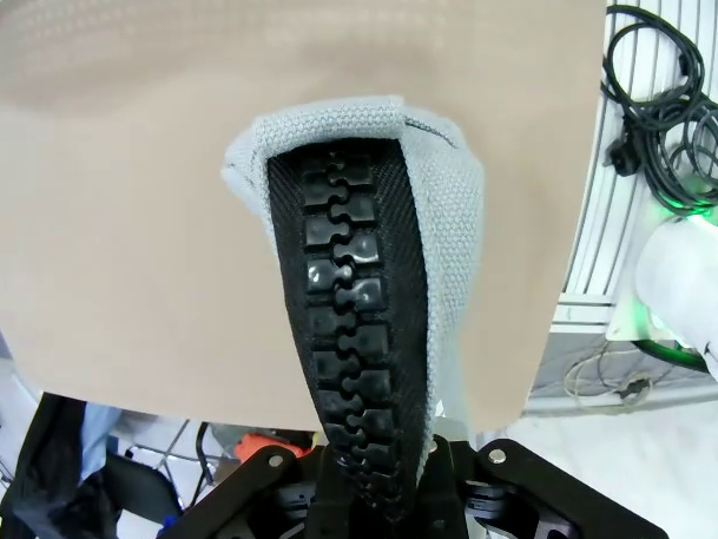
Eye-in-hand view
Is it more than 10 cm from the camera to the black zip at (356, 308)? no
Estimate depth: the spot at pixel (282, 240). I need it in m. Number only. 0.070
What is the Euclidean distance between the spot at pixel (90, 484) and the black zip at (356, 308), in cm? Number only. 194.4
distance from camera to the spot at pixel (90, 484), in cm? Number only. 138.0
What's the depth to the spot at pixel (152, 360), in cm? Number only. 38.1
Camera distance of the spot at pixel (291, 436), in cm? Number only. 150.8
